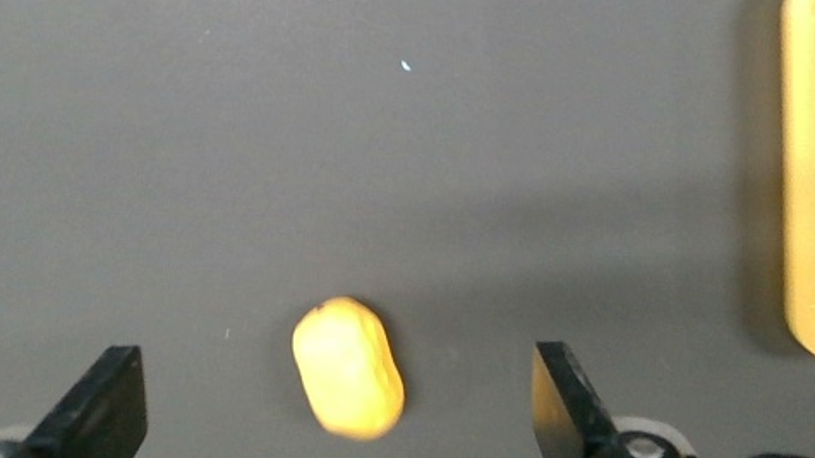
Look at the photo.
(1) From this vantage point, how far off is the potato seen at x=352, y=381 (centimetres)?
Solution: I'd estimate 42.3 centimetres.
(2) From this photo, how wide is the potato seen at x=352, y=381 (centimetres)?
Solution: Best guess: 5.9 centimetres.
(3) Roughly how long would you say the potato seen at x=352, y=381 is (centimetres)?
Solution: Approximately 9.2 centimetres.
